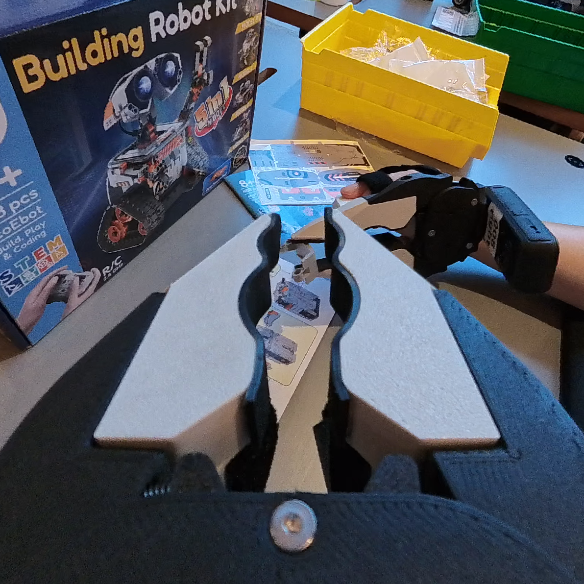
Is the separation between the green bin at column 557, row 65 and the camera under 280 mm?
Answer:
No
How long would a straight line from the spot at column 60, row 243 to the green bin at column 557, row 65 be? Answer in millimeters. No need to be exact. Number only.
Answer:
791
what depth is the spot at column 106, row 357 at
Answer in millimeters. No need to be exact. Number only.
Answer:
81
Compare the depth of the spot at column 358, row 219 and the spot at column 437, row 466. Which is farther?
Answer:
spot at column 358, row 219
Along the viewing direction, how far away is the spot at column 130, row 155? Answer in millimeters. No need to be exact. Number only.
Answer:
301
distance from camera to the spot at column 502, row 231? Answer in millimeters. No need to be exact. Number only.
Answer:
284
Which is nearer to the camera, would you say: the spot at column 60, row 243 or the spot at column 143, row 276?
Answer:
spot at column 60, row 243
What's the spatial distance between the spot at column 106, row 357 and the spot at column 437, row 466? Answer in millimeters. No need to be exact. Number only.
Answer:
63
